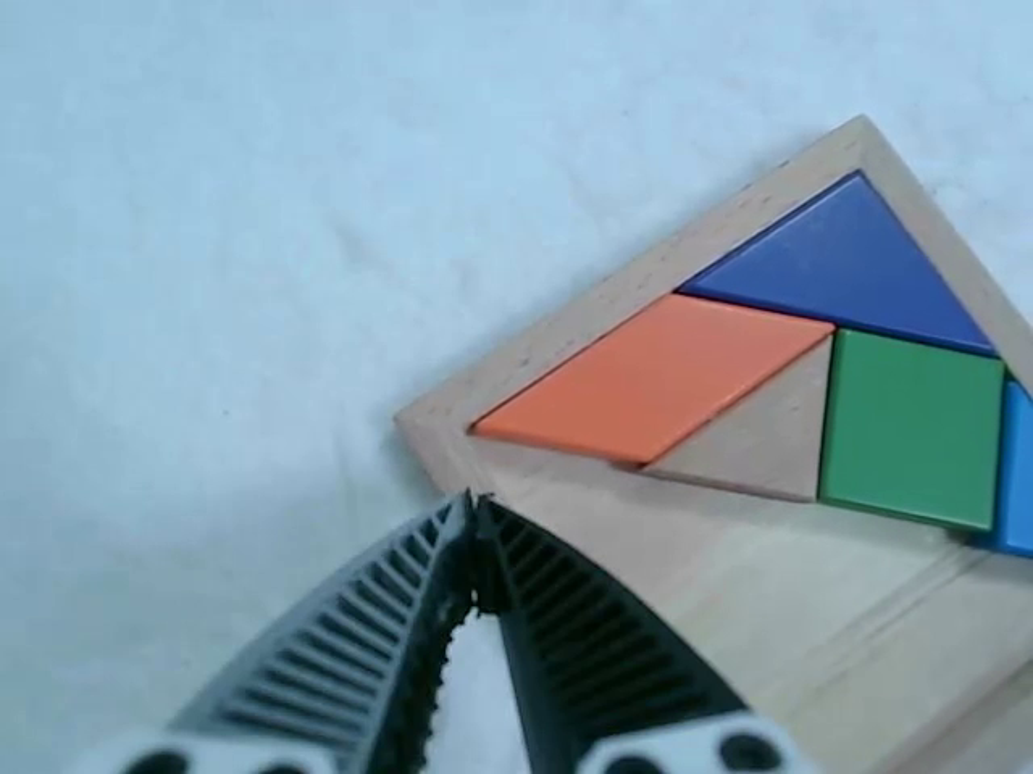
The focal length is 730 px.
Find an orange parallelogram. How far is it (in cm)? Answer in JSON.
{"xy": [656, 379], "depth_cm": 14.2}
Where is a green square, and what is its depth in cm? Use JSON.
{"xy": [914, 423], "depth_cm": 14.3}
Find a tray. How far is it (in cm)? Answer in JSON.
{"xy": [775, 565], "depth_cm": 14.6}
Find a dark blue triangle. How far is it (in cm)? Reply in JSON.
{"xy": [848, 266], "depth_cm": 14.9}
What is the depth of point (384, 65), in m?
0.161
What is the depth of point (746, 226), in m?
0.150
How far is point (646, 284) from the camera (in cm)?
14.7
